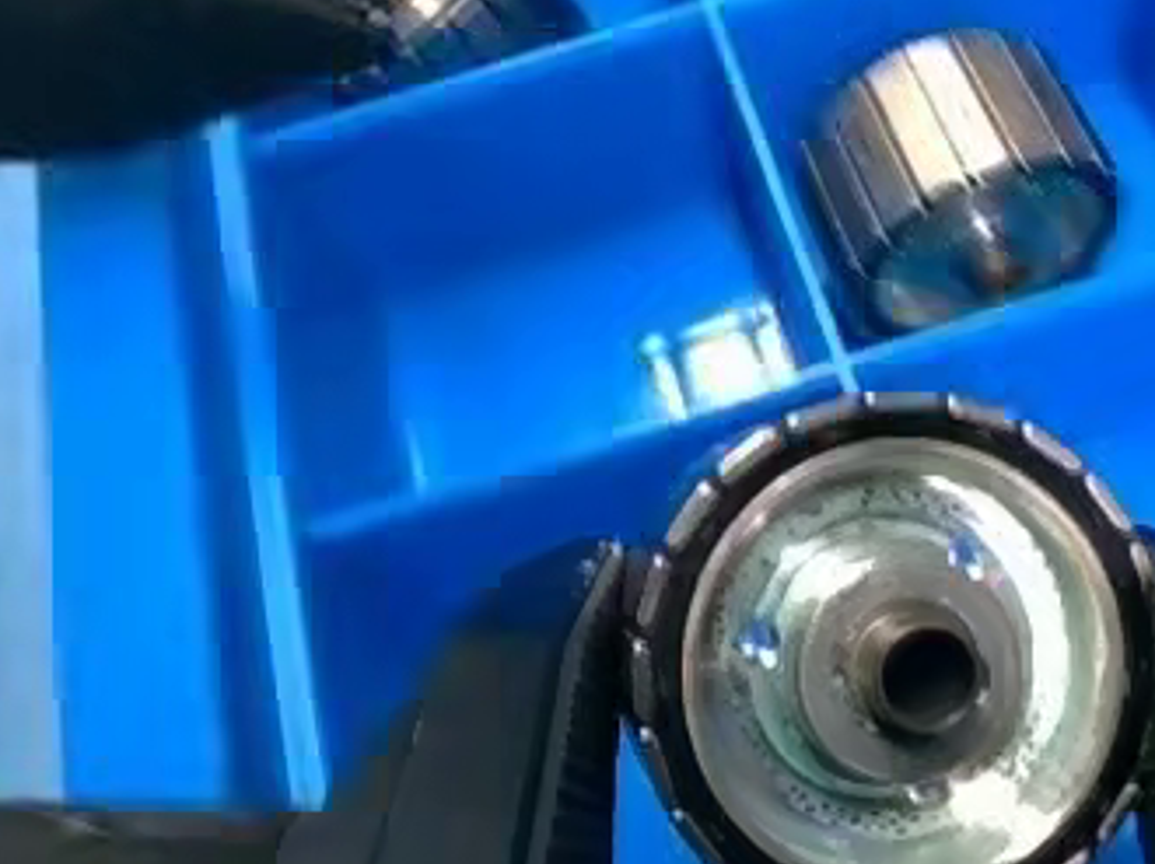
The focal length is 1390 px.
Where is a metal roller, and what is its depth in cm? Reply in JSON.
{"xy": [960, 173], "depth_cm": 14.6}
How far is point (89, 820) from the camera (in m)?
0.084
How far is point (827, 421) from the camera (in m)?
0.094
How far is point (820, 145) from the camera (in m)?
0.157
